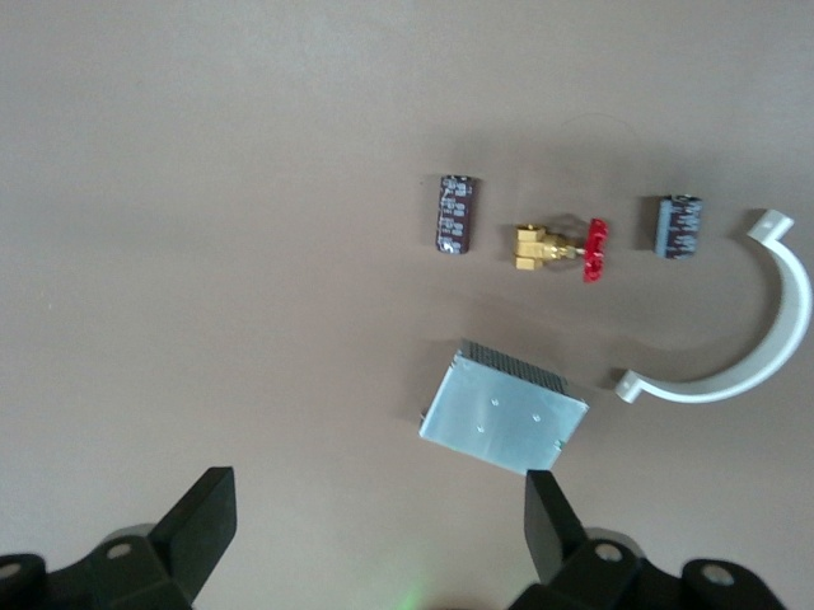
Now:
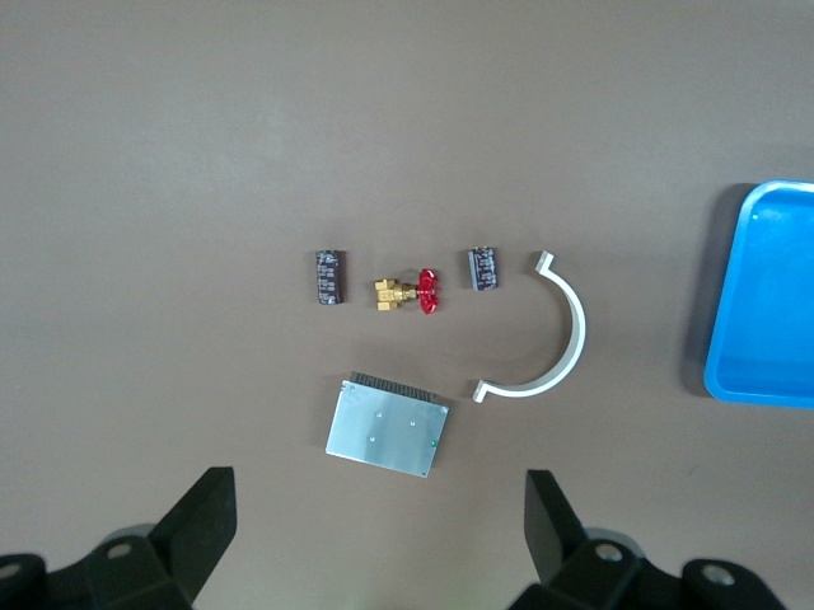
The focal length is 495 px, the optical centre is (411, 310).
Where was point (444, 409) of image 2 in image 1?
[582, 406]
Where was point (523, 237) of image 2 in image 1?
[745, 184]
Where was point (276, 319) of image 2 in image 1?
[373, 262]
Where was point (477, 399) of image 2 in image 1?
[626, 397]
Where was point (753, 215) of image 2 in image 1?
out of view
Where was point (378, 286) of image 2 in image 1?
[522, 235]
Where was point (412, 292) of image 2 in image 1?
[570, 251]
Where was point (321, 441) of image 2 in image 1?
[412, 417]
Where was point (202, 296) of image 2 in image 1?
[278, 221]
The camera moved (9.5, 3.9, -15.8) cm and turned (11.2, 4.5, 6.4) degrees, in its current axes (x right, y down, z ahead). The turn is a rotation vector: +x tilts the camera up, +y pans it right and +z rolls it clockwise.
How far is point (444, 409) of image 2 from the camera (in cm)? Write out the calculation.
In image 1: (582, 406)
Lens distortion: small
Without the rotation = (582, 406) rotated by (-11.2, -4.5, -6.4) degrees = (563, 489)
Disparity in x = 563 - 444 = 119 px
Pixels from centre = 563 - 411 = 152 px
Depth = (focal length · move right - pixels from centre · move ahead) / disparity = (495 · 9.5 - 152 · (-15.8)) / 119 = (4702.5 - (-2401.6)) / 119 = 7104.1 / 119 = 59.7 cm
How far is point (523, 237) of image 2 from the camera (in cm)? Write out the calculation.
In image 1: (745, 184)
Lens distortion: small
Without the rotation = (745, 184) rotated by (-11.2, -4.5, -6.4) degrees = (671, 255)
Disparity in x = 671 - 523 = 148 px
Pixels from centre = 671 - 411 = 260 px
Depth = (focal length · move right - pixels from centre · move ahead) / disparity = (495 · 9.5 - 260 · (-15.8)) / 148 = (4702.5 - (-4108)) / 148 = 8810.5 / 148 = 59.5 cm
